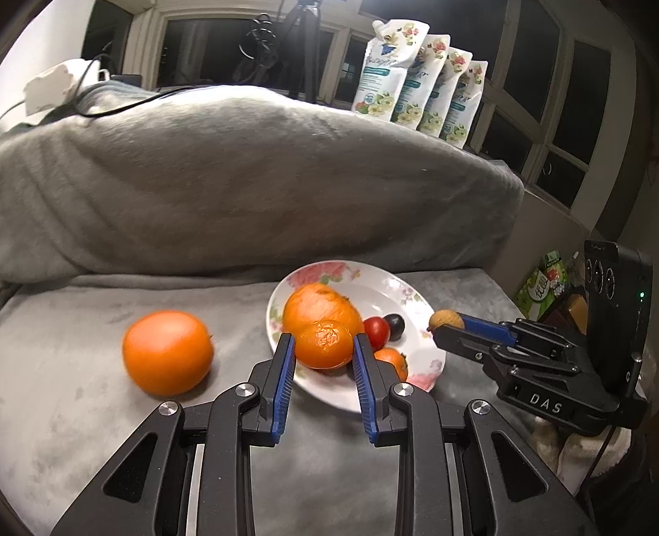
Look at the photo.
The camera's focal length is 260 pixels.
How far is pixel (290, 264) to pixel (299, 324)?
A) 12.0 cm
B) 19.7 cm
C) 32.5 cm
A)
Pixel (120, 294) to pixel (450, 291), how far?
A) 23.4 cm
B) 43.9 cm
B)
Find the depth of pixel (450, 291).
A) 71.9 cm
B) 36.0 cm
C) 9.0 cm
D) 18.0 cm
B)
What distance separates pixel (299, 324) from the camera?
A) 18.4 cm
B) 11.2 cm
A)
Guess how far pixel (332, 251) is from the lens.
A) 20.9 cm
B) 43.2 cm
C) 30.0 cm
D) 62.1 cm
C)
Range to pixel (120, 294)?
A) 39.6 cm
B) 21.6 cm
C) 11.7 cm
B)
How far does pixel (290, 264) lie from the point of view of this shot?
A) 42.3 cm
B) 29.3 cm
B)
